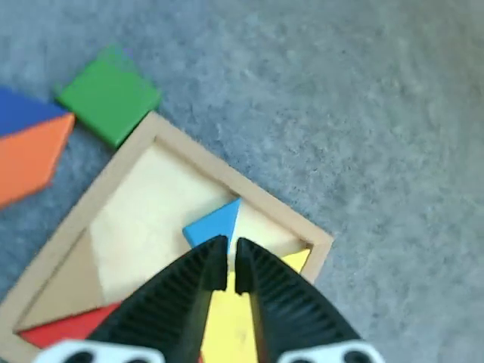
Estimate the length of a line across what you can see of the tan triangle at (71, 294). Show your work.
Physical span ≈ 2.1 cm
Edges: (50, 279), (91, 309)
Span in pixels = √((91 − 50)² + (309 − 279)²) = 51 px
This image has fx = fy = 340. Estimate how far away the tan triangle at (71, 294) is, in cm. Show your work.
Distance from the camera = focal length × physical span / span in pixels = 340 × 2.1 / 51 = 14.0 cm
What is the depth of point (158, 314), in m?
0.086
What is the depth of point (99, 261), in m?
0.156
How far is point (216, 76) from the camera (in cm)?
19.4
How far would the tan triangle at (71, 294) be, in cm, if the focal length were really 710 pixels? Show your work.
Distance from the camera = focal length × physical span / span in pixels = 710 × 2.1 / 51 = 29.2 cm
